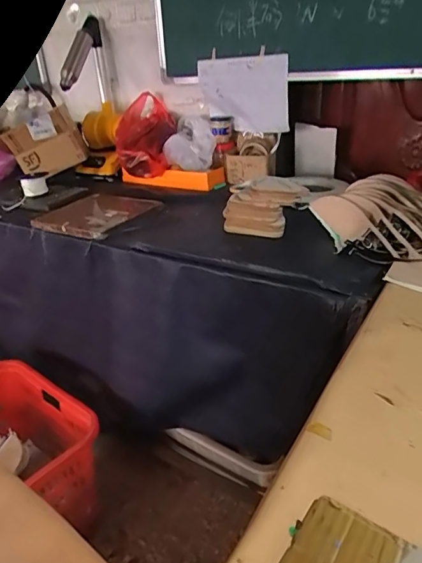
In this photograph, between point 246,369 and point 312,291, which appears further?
point 246,369

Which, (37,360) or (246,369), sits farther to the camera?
(37,360)

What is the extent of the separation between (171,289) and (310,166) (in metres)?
0.72

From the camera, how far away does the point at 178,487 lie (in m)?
1.26

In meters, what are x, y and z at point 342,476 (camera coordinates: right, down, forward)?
(0.117, 0.173, 0.384)

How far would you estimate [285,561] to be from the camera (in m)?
0.32

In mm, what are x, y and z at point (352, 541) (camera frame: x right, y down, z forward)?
(108, 199, 331)

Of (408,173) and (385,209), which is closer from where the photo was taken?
(385,209)

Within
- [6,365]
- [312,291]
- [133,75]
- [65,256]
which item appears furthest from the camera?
[133,75]

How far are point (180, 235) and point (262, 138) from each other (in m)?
0.50

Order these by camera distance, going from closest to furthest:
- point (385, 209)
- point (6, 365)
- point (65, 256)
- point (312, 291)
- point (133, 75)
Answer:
point (312, 291) → point (385, 209) → point (65, 256) → point (6, 365) → point (133, 75)

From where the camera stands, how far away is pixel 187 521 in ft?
3.91

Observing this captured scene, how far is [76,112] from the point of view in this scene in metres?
1.69

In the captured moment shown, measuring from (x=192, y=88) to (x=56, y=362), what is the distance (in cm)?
93.7

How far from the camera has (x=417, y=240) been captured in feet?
2.58

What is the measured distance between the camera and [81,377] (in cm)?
127.0

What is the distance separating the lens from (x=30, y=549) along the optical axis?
0.935 feet

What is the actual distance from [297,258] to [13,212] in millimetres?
841

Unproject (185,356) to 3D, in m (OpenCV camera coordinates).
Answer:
(-0.056, 0.167, 0.968)

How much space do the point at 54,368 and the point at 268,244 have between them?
779mm

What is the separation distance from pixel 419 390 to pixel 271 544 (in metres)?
0.24

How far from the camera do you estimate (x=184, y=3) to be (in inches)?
49.25

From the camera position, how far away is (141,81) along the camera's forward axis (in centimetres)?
146.0
